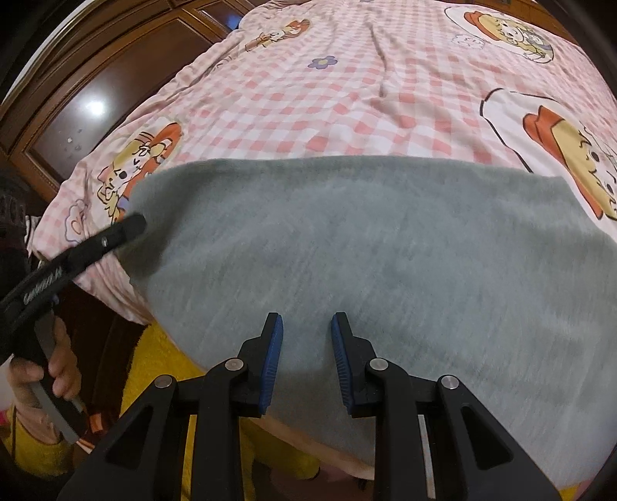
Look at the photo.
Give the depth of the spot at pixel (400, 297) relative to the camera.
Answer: 11.9 cm
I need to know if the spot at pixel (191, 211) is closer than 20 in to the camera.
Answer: Yes
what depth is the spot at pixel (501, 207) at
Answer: 12.1 cm
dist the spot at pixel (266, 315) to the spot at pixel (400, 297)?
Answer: 7.8 cm
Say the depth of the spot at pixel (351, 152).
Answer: 17.9 cm
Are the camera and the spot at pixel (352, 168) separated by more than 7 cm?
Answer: Yes
